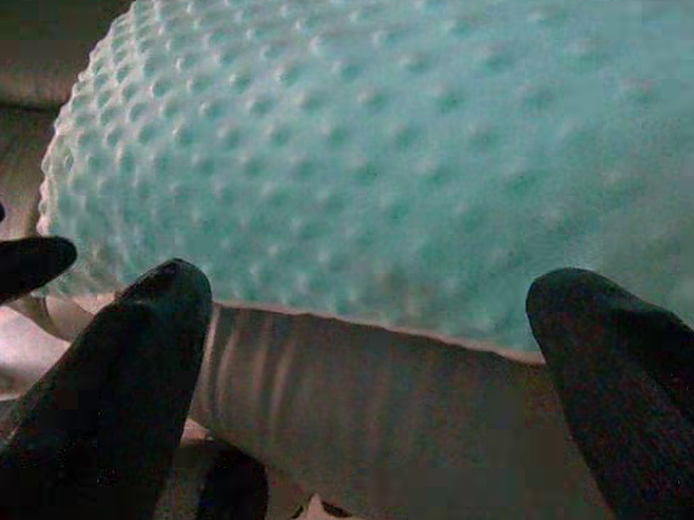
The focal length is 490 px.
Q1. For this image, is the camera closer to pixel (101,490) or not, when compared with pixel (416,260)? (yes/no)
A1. yes

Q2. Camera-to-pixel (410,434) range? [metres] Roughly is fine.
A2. 0.22 metres

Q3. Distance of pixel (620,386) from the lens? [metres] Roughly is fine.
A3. 0.07 metres

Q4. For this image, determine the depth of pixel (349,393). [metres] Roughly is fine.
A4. 0.24 metres

